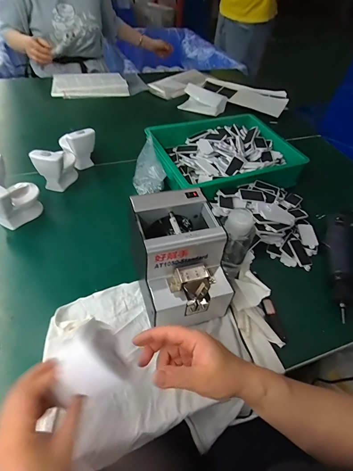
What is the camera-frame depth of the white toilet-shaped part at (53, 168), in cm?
67.4
